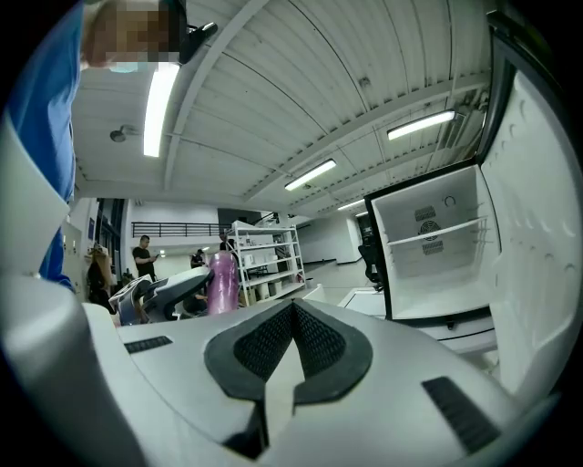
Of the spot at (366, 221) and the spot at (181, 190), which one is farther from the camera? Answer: The spot at (366, 221).
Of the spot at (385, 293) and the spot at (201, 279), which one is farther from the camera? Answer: The spot at (385, 293).
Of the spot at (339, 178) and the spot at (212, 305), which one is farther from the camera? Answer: The spot at (339, 178).
